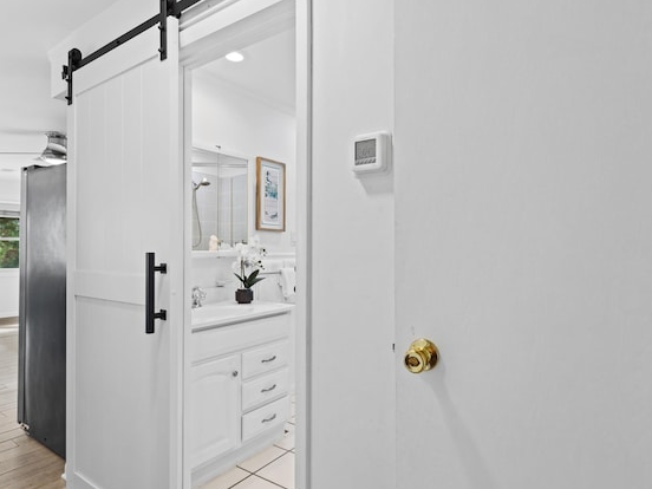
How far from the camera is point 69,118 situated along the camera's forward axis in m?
2.22

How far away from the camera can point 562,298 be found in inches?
28.3

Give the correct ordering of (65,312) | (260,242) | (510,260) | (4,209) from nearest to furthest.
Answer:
(510,260) < (65,312) < (260,242) < (4,209)

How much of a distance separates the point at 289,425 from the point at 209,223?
1.47 metres

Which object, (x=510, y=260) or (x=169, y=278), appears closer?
(x=510, y=260)

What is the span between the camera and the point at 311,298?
4.04ft

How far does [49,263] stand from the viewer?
2.68 meters

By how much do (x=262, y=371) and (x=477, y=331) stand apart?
1943mm

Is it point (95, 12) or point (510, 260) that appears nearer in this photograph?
point (510, 260)

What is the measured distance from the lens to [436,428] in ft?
2.77

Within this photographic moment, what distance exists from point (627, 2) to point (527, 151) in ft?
0.82

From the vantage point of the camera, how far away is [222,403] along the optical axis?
228cm

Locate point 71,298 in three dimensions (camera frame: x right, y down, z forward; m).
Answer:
(-1.28, 0.27, 2.19)

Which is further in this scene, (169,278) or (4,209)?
(4,209)

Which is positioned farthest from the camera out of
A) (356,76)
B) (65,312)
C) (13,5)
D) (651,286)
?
(65,312)

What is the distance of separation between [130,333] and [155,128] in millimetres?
856

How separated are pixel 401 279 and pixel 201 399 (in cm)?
162

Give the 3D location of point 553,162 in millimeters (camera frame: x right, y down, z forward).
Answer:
(373, -135, 726)

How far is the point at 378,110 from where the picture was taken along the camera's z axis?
1.11m

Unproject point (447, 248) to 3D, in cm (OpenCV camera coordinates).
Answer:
(23, 1, 83)

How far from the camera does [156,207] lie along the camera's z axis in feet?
5.66

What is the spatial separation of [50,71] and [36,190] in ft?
2.67

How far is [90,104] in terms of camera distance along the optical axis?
6.81 ft
